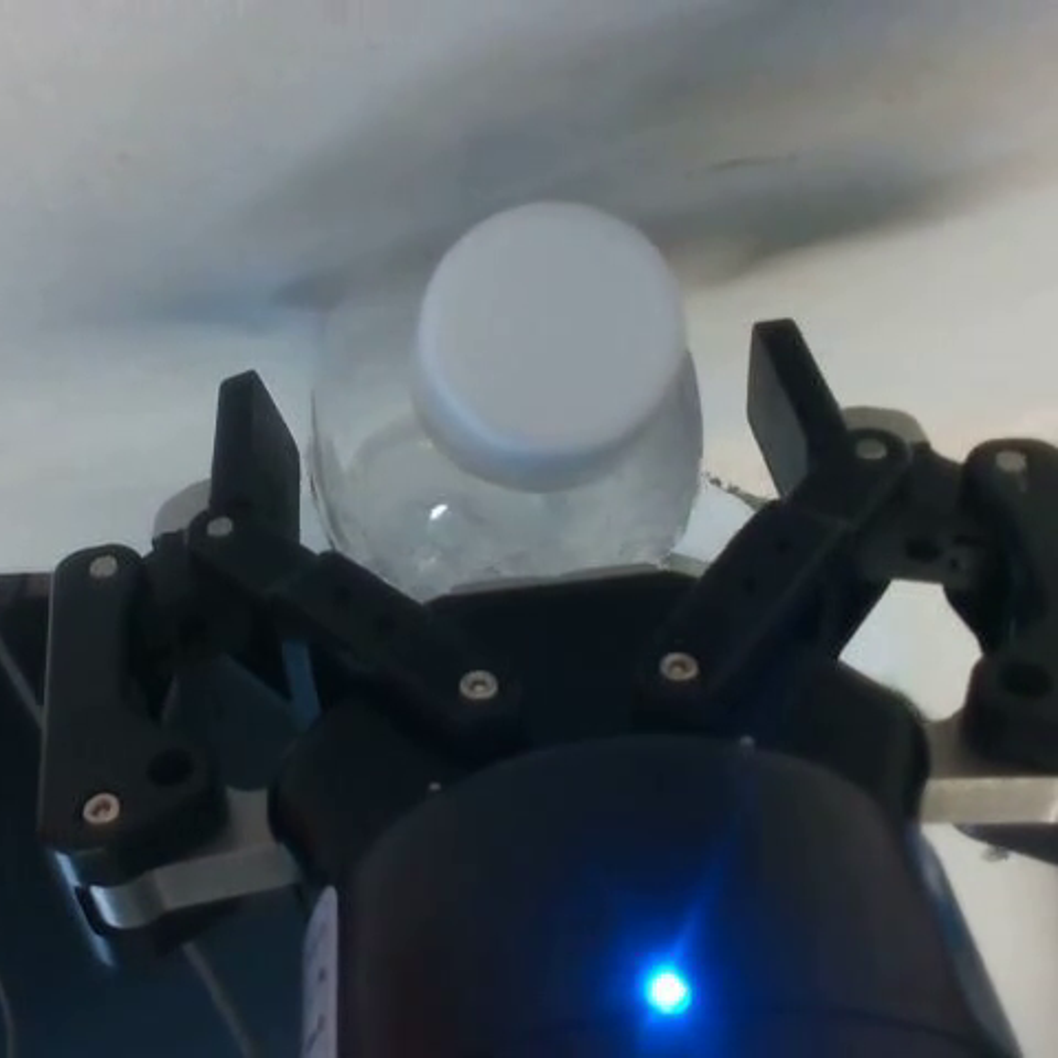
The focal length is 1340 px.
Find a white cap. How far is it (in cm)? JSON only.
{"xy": [552, 329], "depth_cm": 15.9}
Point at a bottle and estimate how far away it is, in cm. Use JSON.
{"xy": [508, 397], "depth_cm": 15.8}
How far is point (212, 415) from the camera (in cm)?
34.4
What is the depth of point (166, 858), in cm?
14.9
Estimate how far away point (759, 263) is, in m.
0.26
